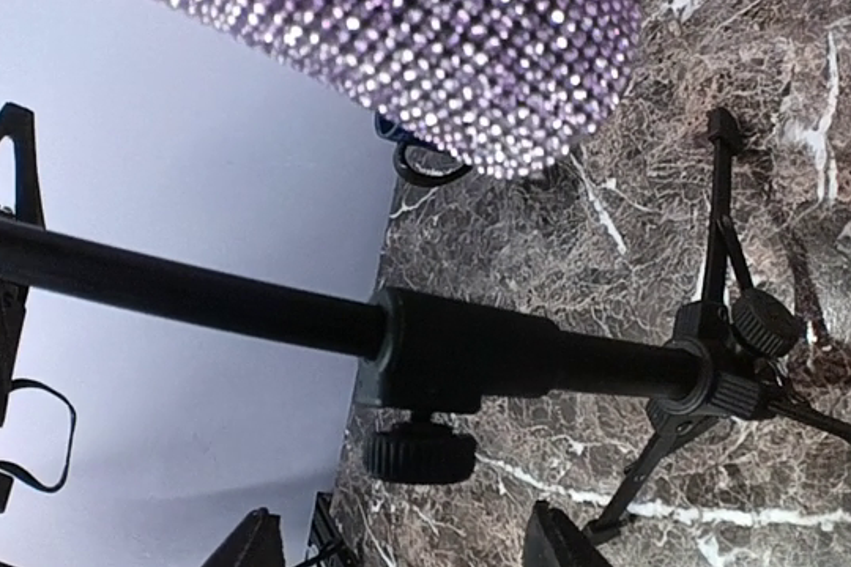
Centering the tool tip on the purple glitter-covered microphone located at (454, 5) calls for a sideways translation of 0.5 cm to the right.
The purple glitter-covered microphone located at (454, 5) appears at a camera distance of 5.0 cm.
